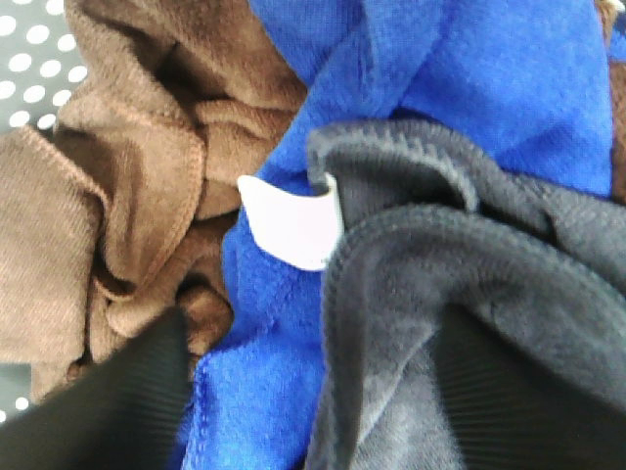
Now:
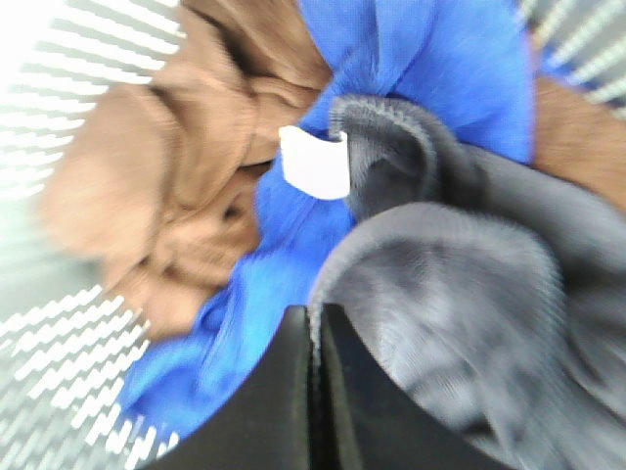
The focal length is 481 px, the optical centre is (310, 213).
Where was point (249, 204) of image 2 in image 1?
[215, 270]
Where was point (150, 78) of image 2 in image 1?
[52, 119]
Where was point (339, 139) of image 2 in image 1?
[325, 186]
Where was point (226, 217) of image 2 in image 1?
[181, 294]
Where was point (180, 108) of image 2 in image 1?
[102, 153]
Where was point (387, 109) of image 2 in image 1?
[397, 139]
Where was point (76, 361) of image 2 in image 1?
out of view
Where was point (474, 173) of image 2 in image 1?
[534, 218]
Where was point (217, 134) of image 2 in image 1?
[156, 184]
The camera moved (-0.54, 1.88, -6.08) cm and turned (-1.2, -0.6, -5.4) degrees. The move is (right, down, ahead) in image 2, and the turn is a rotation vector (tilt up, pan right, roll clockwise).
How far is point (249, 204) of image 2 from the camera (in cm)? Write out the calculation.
Match in image 1: (215, 270)
Lens distortion: small
Without the rotation = (215, 270) rotated by (1.2, 0.6, 5.4) degrees = (216, 251)
Shift in y = 251 - 204 = 47 px
Pixels from centre = 251 - 213 = 38 px
Depth = (focal length * move down - pixels from centre * move ahead) / shift = (481 * 1.88 - 38 * (-6.08)) / 47 = (904.28 - (-231.04)) / 47 = 1135.32 / 47 = 24.2 cm
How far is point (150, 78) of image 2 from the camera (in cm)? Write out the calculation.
Match in image 1: (52, 119)
Lens distortion: small
Without the rotation = (52, 119) rotated by (1.2, 0.6, 5.4) degrees = (68, 85)
Shift in x = 68 - 150 = -82 px
Pixels from centre = 68 - 310 = -242 px
Depth = (focal length * move right - pixels from centre * move ahead) / shift = (481 * (-0.54) - (-242) * (-6.08)) / (-82) = (-259.74 - 1471.36) / (-82) = -1731.1 / (-82) = 21.1 cm
